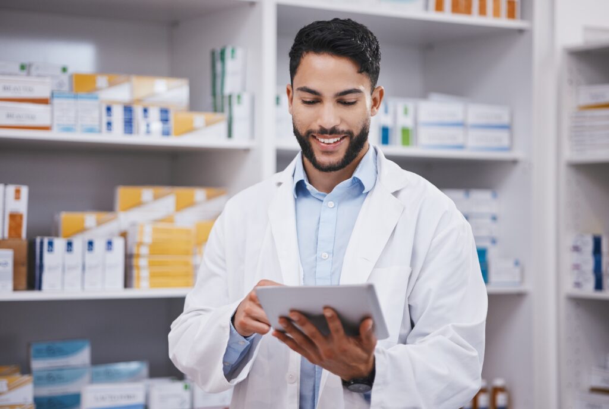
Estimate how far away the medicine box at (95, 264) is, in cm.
256.6
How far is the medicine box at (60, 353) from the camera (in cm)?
264.1
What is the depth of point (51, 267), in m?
2.51
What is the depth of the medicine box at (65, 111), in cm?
257.0
